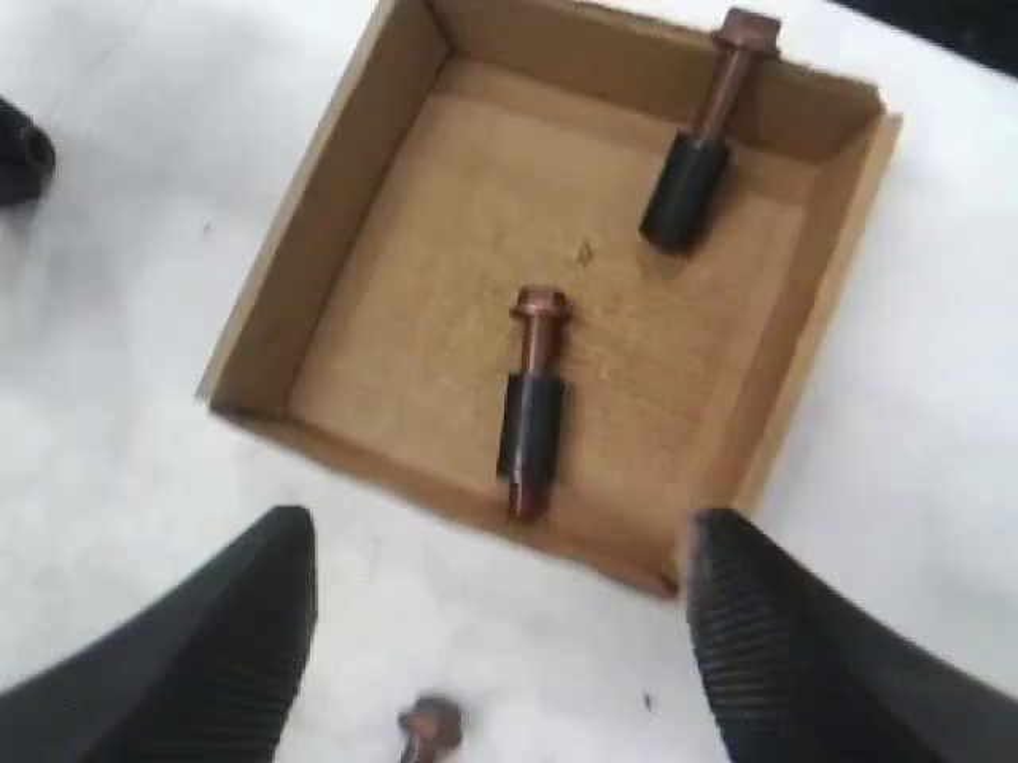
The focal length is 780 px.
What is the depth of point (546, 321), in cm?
24.9
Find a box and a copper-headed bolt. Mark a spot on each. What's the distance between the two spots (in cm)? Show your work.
Box: pixel (485, 154), depth ≈ 27.5 cm
Copper-headed bolt: pixel (433, 724), depth ≈ 23.1 cm
Offset in the image plane ≈ 17.9 cm
Depth offset = 27.5 − 23.1 = 4.4 cm
Total distance = √(offset in the image plane² + depth offset²) = √(17.9² + 4.4²) = 18.4 cm
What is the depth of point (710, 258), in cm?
25.9
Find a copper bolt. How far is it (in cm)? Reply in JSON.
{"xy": [748, 35], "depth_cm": 22.1}
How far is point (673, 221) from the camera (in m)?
0.243
